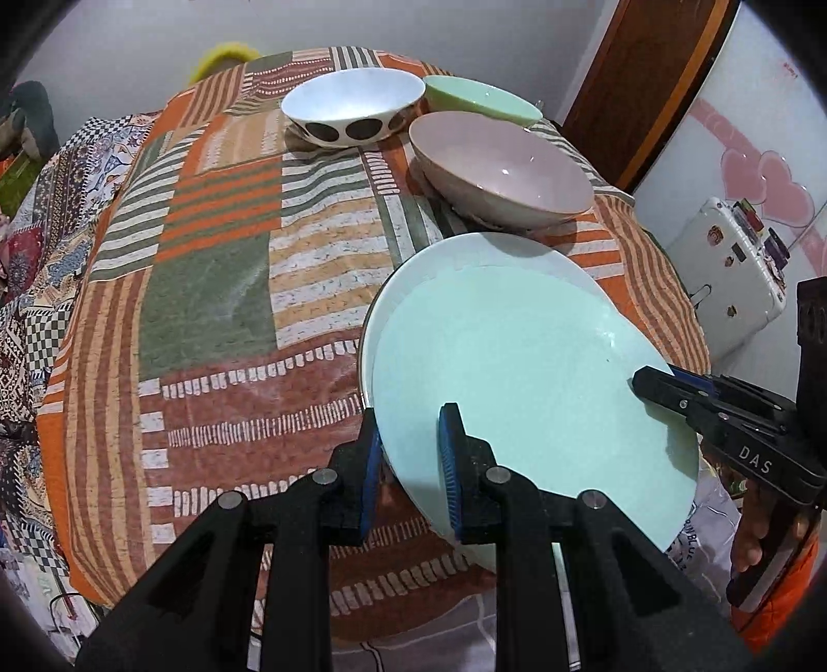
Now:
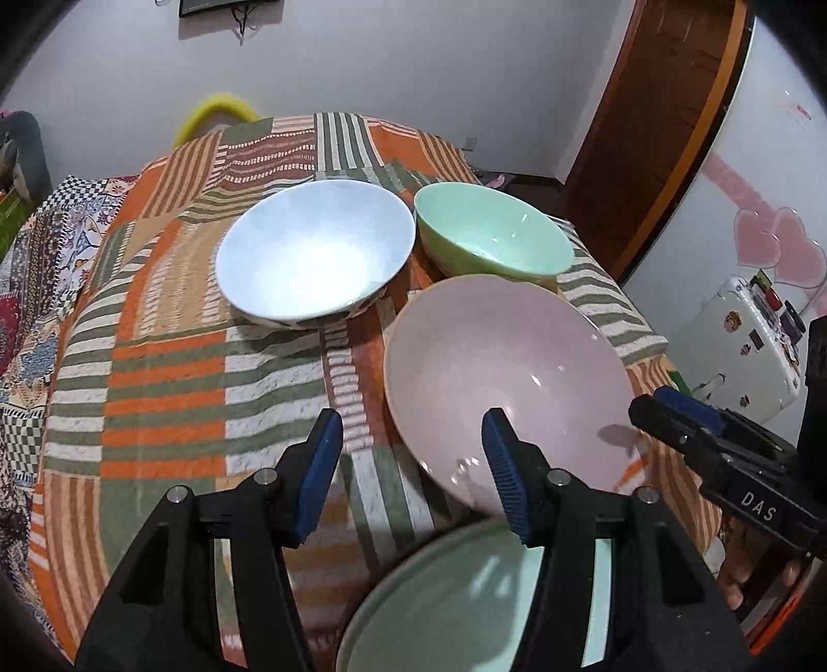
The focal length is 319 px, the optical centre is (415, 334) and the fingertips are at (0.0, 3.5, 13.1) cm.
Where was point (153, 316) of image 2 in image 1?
[216, 157]
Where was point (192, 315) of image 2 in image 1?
[252, 151]
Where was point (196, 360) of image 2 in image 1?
[258, 173]
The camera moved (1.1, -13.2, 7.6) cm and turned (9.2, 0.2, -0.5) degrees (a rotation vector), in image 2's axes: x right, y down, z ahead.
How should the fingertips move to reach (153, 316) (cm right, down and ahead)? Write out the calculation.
Match in image 1: (216, 157)
Lens distortion: too large to triangulate
Estimated depth: about 20.2 cm
Right of the camera: about -22.2 cm
Down from the camera: about -1.5 cm
Offset = (right, down, depth) - fingertips = (-22.2, -1.5, 20.2) - (0.0, 3.5, 13.1) = (-22.2, -5.0, 7.1) cm
Between the fingers? no
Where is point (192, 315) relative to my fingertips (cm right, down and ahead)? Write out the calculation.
Match in image 1: (252, 151)
Lens distortion: too large to triangulate
Estimated depth: about 21.1 cm
Right of the camera: about -18.0 cm
Down from the camera: about -1.5 cm
Offset = (right, down, depth) - fingertips = (-18.0, -1.5, 21.1) - (0.0, 3.5, 13.1) = (-18.0, -5.0, 8.0) cm
Between the fingers? no
